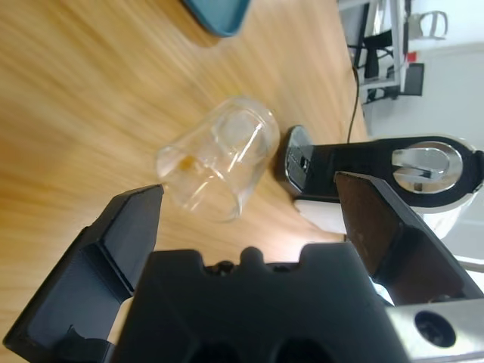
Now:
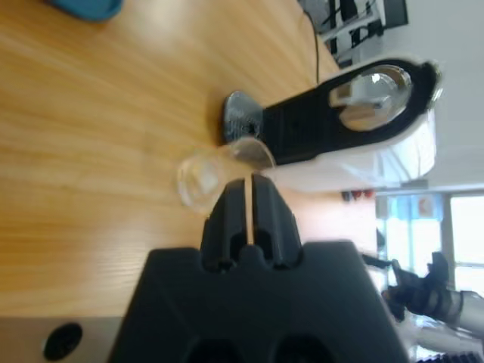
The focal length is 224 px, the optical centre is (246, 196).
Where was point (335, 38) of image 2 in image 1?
hidden
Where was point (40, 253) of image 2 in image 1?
hidden
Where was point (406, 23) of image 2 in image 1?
[420, 94]
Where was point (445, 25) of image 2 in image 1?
[454, 105]
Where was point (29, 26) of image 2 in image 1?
[166, 21]
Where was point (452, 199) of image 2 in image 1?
hidden
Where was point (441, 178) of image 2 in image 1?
hidden
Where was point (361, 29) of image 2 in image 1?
[378, 89]
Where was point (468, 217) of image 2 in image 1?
hidden
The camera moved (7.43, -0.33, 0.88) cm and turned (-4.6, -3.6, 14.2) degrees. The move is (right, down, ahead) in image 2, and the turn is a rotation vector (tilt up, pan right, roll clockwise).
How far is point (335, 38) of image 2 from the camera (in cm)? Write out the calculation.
Same point in image 1: hidden, so can't triangulate
Depth by eye: about 202.4 cm
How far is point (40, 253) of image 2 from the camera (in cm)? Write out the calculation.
Same point in image 1: hidden, so can't triangulate
Depth by eye: about 15.6 cm
